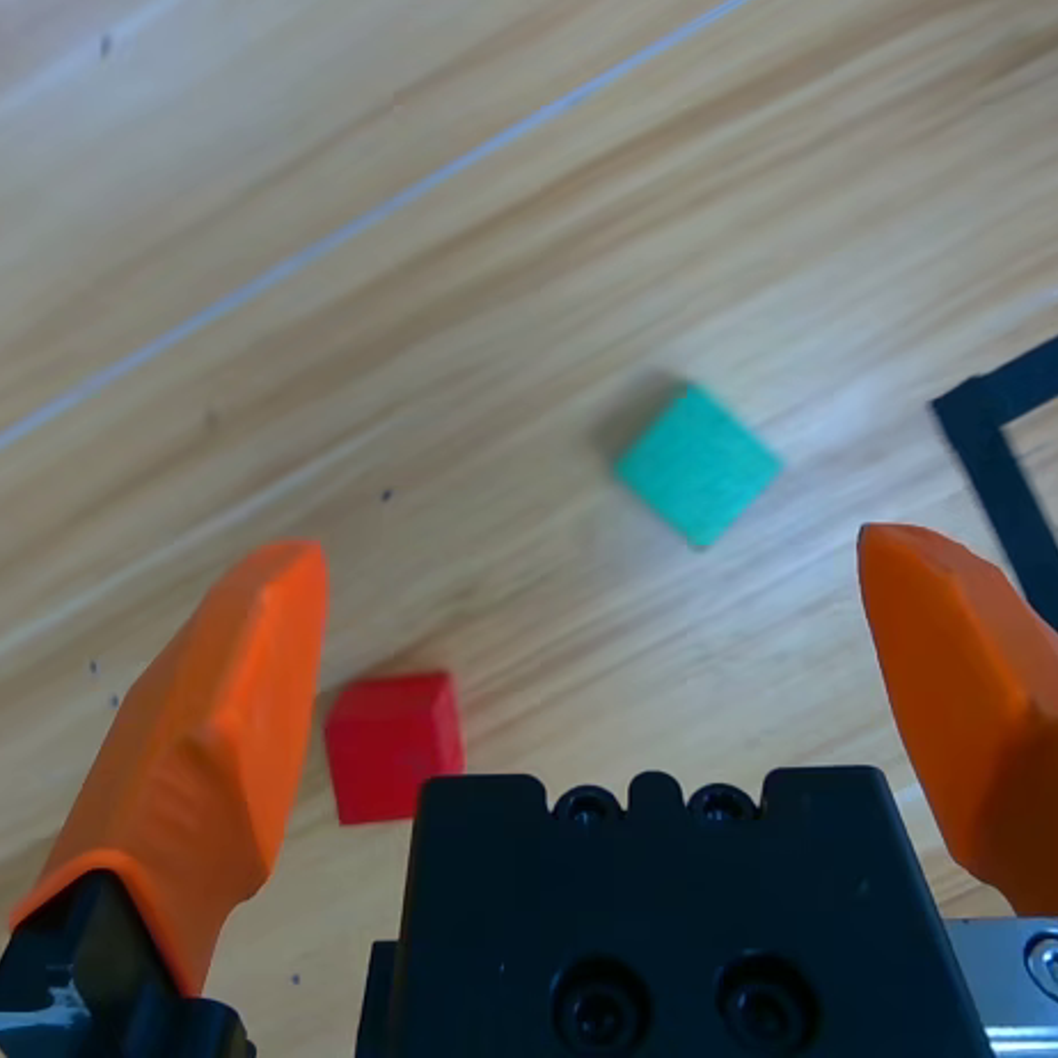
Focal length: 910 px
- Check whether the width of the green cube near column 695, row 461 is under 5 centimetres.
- yes
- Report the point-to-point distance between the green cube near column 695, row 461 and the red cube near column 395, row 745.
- ~14.0 centimetres
